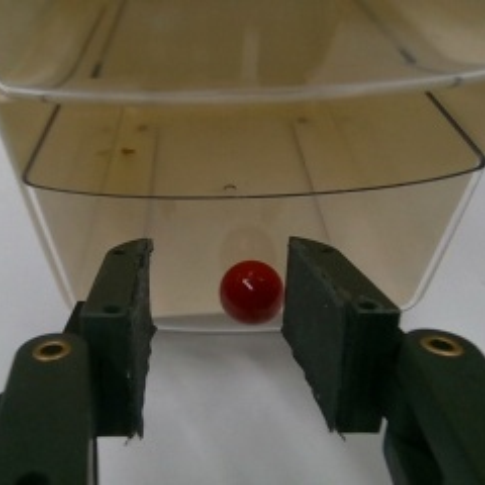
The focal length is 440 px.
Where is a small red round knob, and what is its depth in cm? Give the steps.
Pixel: (253, 294)
Opposite edges: (221, 293), (281, 293)
Apparent span = 281 - 221 = 60 px
Physical span ~ 1.5 cm
Depth = focal length * physical span / apparent span = 440 * 1.5 / 60 = 11.0 cm
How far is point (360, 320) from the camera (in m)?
0.071
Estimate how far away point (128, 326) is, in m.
0.071
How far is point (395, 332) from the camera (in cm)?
7.2
